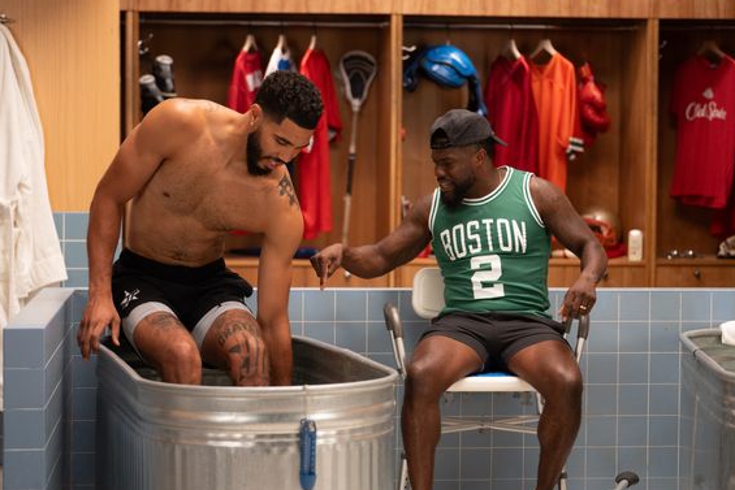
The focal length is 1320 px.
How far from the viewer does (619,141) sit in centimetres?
701

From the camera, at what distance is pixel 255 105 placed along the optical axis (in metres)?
3.45

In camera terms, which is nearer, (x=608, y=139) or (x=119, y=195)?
(x=119, y=195)

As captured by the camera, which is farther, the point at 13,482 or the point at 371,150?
the point at 371,150

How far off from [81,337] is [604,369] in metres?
1.75

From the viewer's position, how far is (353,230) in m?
6.93

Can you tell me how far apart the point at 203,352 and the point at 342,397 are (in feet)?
2.40

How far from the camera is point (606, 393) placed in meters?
4.30

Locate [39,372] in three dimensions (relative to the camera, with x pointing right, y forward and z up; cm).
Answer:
(-81, 325, -31)

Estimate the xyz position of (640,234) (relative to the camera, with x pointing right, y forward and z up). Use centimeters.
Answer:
(135, 649, 5)

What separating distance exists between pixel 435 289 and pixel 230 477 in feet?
4.53

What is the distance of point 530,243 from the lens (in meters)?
4.04

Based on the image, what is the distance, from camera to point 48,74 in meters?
4.64

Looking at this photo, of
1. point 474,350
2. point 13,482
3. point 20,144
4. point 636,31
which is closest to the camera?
point 13,482

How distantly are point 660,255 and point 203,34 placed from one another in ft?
8.70

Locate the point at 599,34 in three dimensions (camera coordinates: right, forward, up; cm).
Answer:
(122, 694, 111)

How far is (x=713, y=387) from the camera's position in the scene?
3605 mm

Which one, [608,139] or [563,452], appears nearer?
[563,452]

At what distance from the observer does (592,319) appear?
14.0 feet

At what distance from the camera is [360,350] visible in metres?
4.24

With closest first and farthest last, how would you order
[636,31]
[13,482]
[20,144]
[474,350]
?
1. [13,482]
2. [474,350]
3. [20,144]
4. [636,31]

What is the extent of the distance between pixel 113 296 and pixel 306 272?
267 cm

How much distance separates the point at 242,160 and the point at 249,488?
3.26 feet
